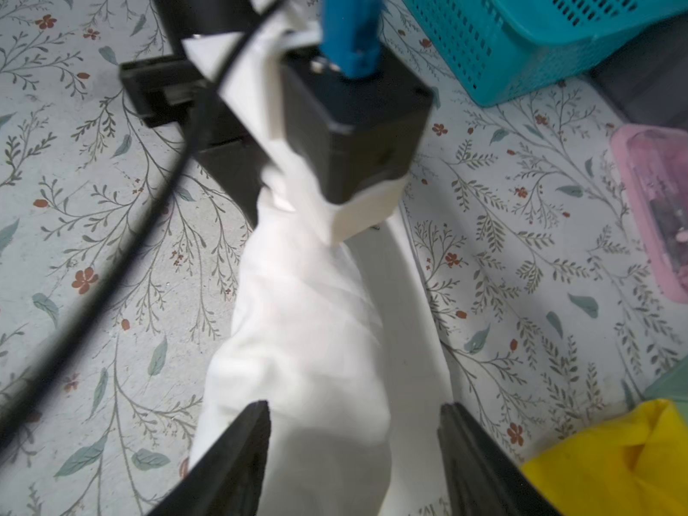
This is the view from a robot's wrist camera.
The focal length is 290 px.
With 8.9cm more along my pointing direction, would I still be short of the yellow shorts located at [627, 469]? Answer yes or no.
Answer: No
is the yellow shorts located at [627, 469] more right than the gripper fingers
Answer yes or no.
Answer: Yes
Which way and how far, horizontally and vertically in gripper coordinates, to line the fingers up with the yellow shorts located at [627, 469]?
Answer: Right by 20.4cm, then down by 14.8cm
